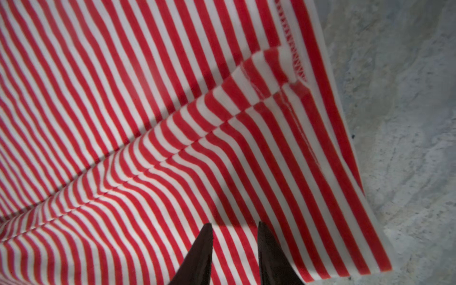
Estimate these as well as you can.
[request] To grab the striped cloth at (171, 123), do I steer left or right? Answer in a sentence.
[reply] From the hand's current position, the striped cloth is to the left.
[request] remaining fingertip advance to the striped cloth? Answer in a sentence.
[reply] Looking down the gripper's axis, the fingertips are behind the striped cloth by 19 millimetres.
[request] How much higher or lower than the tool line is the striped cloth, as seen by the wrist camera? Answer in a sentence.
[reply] In end-effector coordinates, the vertical delta from the gripper's pointing axis to the striped cloth is 57 millimetres up.
